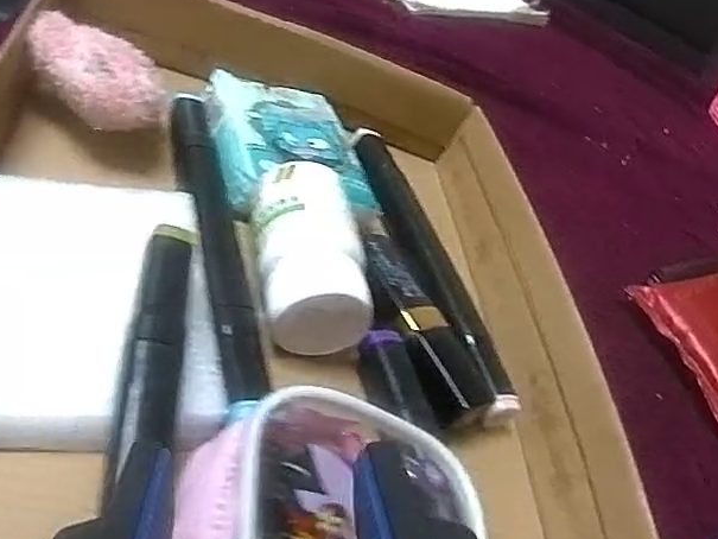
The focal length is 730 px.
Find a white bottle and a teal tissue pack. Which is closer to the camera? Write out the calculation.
White bottle: at (312, 251), depth: about 21.4 cm
Teal tissue pack: at (286, 138), depth: about 27.2 cm
Compare the depths: 21.4 < 27.2
Closer: white bottle
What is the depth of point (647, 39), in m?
1.437
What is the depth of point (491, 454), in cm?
23.0
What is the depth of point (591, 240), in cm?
36.2
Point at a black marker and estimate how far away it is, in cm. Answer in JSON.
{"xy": [150, 352], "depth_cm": 17.0}
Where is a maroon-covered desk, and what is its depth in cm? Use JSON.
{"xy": [506, 67], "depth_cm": 49.4}
